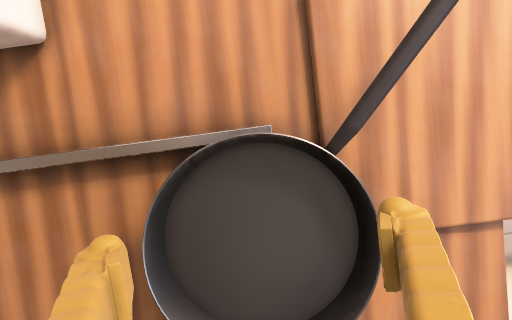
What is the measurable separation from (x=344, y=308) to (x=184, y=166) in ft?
0.807

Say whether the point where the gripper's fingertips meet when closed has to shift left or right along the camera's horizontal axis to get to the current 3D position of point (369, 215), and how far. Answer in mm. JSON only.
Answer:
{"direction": "right", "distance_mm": 126}

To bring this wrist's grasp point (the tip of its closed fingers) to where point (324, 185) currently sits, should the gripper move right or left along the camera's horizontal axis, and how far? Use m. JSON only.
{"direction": "right", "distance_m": 0.082}

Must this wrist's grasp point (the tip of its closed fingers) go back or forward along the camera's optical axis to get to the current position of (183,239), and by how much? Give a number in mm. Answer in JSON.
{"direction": "forward", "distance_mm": 240}

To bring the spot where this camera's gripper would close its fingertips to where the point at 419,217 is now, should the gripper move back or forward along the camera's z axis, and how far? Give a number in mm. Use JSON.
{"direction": "back", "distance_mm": 29}

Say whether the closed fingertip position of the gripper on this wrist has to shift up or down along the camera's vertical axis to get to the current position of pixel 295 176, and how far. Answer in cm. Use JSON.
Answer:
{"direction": "up", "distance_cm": 3.2}

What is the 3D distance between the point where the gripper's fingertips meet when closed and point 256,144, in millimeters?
237

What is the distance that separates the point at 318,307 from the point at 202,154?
23.6cm

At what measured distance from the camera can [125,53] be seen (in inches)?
18.75

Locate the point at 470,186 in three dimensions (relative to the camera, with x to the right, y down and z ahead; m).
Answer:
(0.263, 0.033, 0.481)

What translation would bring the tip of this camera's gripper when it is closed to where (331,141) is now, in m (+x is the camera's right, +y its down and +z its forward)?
(0.081, -0.071, 0.185)

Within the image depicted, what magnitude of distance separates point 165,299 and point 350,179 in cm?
24.7

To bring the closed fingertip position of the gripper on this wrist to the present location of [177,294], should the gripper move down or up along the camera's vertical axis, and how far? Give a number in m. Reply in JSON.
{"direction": "down", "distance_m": 0.108}

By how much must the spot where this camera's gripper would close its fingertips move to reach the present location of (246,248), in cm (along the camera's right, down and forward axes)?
(-1.0, 5.4, 24.1)

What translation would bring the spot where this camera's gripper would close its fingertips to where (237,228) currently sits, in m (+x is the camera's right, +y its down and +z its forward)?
(-0.021, 0.030, 0.238)

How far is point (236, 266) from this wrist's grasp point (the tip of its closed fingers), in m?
0.256

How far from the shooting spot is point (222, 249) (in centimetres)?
46.9

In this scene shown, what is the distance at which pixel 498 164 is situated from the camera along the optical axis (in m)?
0.478

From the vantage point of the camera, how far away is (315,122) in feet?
1.596

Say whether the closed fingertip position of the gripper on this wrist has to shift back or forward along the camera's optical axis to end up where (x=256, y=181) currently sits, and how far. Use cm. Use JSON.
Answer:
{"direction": "forward", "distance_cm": 23.2}
